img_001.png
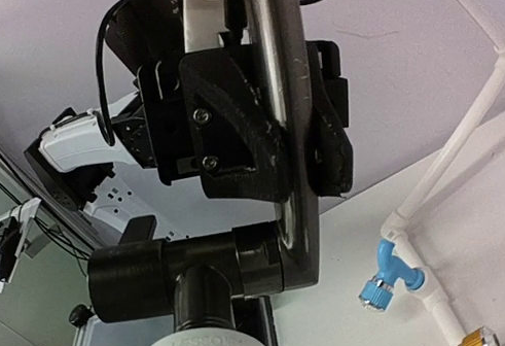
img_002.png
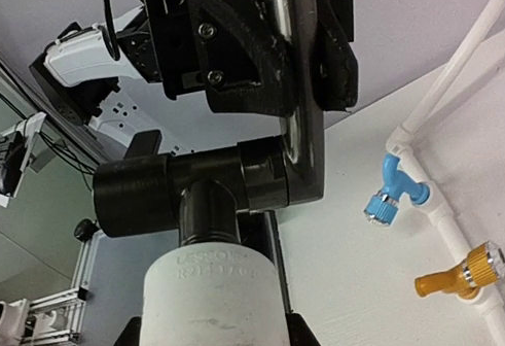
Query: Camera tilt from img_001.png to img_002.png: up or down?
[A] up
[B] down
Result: [B]
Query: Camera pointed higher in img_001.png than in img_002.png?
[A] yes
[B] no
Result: [A]
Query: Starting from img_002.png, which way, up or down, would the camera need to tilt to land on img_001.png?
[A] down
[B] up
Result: [B]
